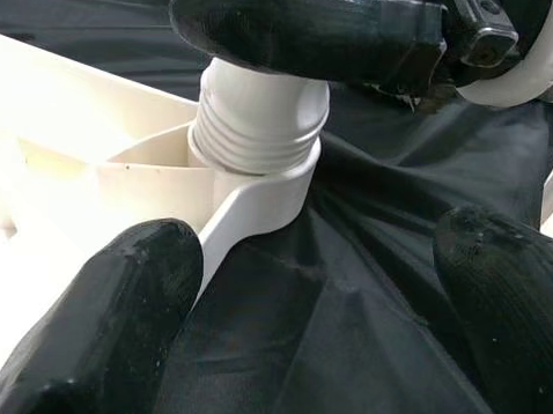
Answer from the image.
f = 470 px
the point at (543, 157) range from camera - 27.1cm
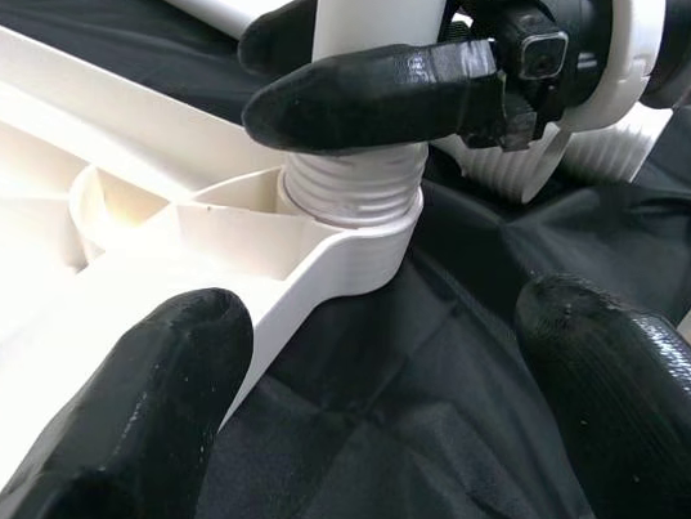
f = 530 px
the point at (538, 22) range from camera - 13.4cm
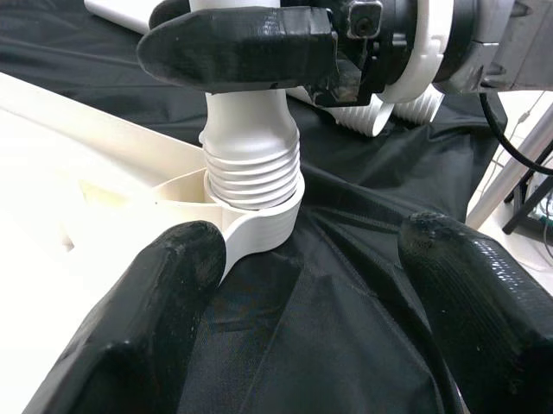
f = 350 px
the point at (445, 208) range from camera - 24.1cm
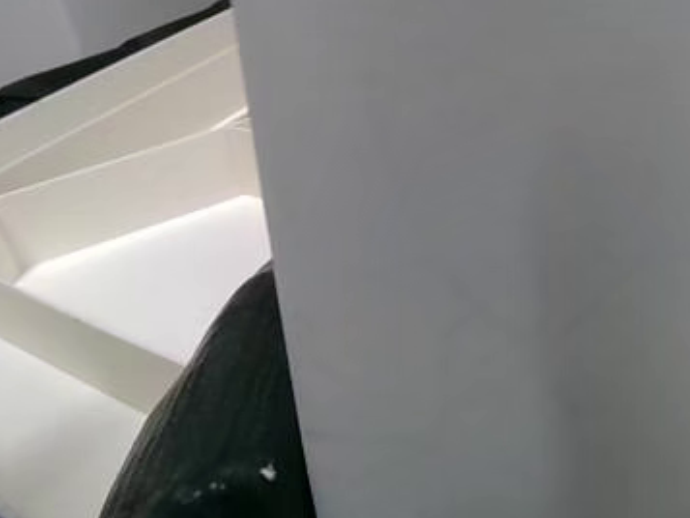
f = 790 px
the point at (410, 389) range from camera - 5.5cm
